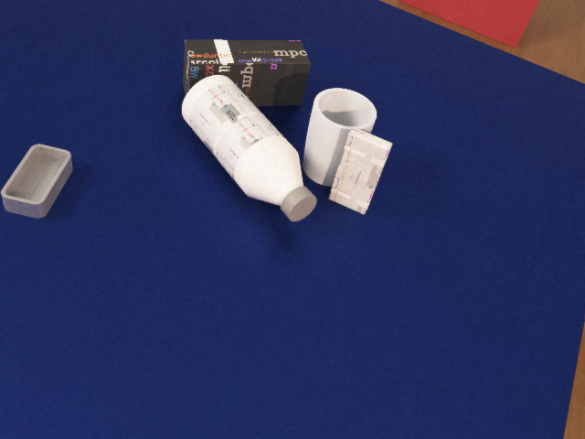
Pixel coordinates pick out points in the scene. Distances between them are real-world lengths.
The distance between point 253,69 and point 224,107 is 84 millimetres.
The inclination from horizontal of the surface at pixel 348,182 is 90°.
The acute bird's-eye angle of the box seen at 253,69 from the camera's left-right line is 15°.
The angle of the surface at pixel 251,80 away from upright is 0°.
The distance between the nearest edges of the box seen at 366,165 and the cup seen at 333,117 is 4 millimetres.
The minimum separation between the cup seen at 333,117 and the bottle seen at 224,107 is 19 millimetres.
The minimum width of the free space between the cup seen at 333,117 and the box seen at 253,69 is 70 millimetres.
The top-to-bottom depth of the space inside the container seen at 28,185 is 14 millimetres.
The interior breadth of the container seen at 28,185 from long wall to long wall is 30 millimetres.
